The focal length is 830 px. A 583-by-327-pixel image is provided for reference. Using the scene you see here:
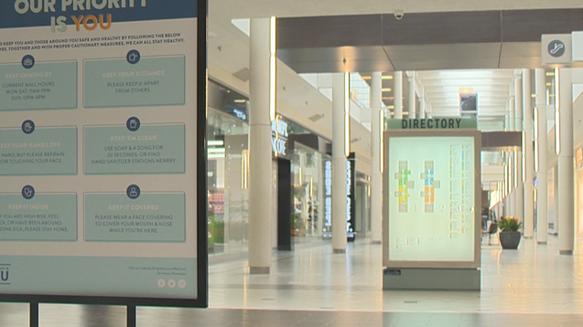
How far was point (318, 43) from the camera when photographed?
1585 centimetres

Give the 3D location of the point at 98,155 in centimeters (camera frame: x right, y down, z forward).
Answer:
(-61, -2, 262)

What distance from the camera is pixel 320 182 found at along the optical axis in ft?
103

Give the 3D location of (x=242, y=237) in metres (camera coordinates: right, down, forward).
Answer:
(-1.21, 1.83, 20.21)

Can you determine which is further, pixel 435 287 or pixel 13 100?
pixel 435 287

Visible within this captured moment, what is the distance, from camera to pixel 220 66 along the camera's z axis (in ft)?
57.2

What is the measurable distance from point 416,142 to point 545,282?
3.02 m

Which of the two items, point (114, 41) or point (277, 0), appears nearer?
point (114, 41)

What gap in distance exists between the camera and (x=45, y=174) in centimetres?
268

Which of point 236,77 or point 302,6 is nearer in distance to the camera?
point 302,6

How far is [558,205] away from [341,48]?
35.9 feet

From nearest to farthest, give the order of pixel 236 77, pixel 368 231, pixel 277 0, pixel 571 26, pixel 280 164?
pixel 277 0 → pixel 571 26 → pixel 236 77 → pixel 280 164 → pixel 368 231

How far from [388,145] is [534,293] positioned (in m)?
2.98

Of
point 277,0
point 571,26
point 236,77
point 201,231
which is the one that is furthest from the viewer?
point 236,77

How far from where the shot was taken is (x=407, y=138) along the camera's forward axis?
12.2 m

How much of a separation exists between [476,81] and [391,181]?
46.7 meters

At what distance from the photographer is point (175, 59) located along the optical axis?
2.61 metres

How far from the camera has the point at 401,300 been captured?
1014 cm

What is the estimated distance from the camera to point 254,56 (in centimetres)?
1472

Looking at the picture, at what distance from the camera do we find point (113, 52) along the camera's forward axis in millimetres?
2664

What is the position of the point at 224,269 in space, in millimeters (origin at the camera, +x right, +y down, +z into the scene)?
(-1286, 2053, 15863)

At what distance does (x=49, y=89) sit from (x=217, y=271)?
42.0 ft

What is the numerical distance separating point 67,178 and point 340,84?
75.3 feet
